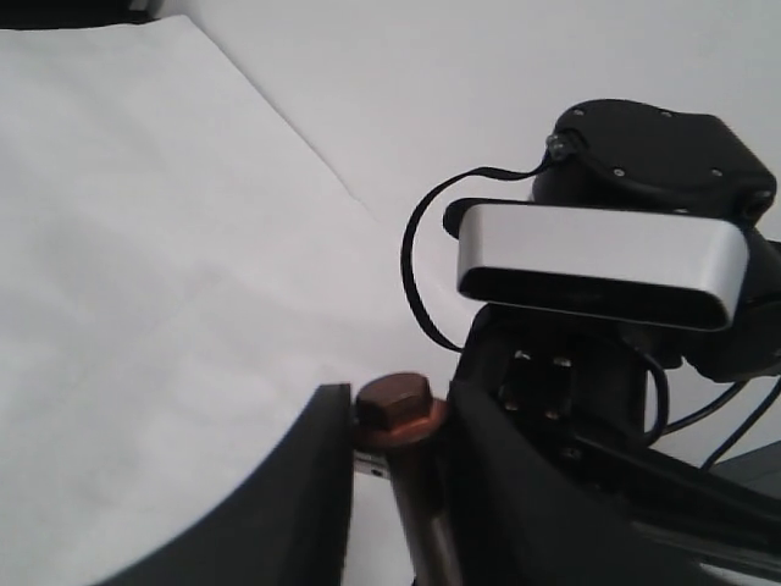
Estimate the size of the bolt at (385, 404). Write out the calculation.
Actual span ≈ 1.4 cm
Opposite edges: (356, 414), (430, 389)
Apparent span = √((430 - 356)² + (414 - 389)²) = 78 px
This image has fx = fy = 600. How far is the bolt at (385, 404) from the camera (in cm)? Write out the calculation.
Depth = focal length × actual span / apparent span = 600 × 1.4 / 78 = 10.8 cm
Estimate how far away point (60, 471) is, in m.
0.366
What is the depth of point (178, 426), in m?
0.437
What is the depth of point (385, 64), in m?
0.724
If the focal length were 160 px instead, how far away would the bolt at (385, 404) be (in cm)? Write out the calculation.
Depth = focal length × actual span / apparent span = 160 × 1.4 / 78 = 2.9 cm
